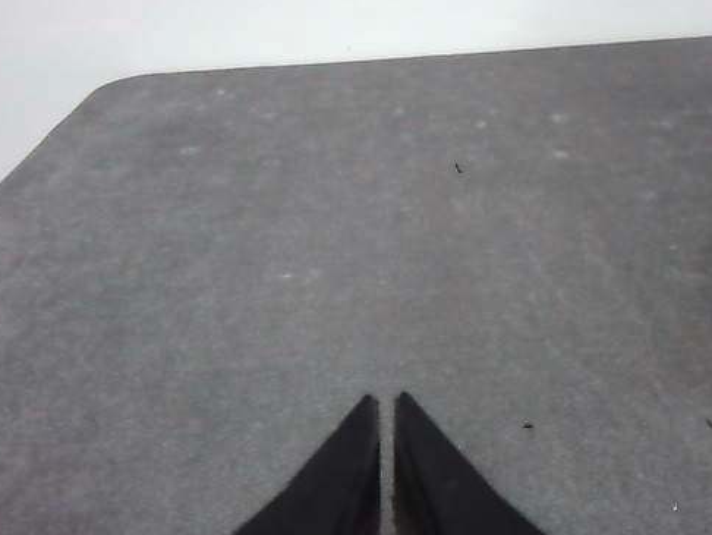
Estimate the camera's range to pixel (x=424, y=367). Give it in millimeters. Around 306 millimeters.
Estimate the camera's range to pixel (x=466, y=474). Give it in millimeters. Around 91 millimeters.
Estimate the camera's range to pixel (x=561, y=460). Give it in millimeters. Around 257 millimeters.
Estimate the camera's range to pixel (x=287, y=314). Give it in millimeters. Around 348 millimeters.
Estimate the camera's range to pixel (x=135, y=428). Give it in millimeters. Around 292 millimeters.
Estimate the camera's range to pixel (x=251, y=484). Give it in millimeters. Around 262 millimeters.
